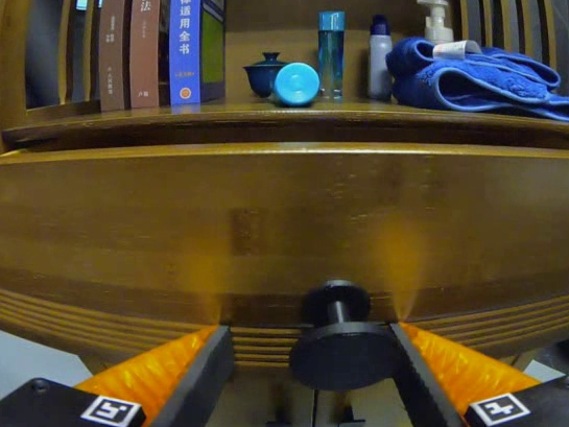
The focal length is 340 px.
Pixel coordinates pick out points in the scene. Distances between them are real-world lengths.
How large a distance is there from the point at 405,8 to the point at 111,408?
2.037ft

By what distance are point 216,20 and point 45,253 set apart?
42.6 centimetres

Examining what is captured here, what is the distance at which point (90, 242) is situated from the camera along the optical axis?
13.4cm

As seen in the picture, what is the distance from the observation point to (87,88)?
0.33 m

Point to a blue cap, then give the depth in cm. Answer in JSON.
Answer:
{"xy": [380, 25], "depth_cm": 38.0}

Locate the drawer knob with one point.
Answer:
(344, 348)

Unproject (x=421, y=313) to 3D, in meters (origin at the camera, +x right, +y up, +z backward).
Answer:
(0.061, -0.054, -0.142)

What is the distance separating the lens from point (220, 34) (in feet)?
1.44

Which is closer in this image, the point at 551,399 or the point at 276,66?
the point at 551,399

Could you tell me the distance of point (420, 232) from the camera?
126mm

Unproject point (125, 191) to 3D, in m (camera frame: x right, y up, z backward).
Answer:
(-0.062, 0.009, -0.124)

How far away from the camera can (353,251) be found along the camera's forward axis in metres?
0.13

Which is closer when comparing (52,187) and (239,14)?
(52,187)

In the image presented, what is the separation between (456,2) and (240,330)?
613mm

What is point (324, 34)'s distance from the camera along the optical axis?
0.39 m

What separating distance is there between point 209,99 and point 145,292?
0.34 meters

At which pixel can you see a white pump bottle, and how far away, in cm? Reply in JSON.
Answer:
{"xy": [435, 21], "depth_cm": 37.4}

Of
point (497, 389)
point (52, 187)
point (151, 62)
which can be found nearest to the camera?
point (497, 389)

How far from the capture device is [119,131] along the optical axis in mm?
210

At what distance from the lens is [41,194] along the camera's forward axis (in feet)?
0.42
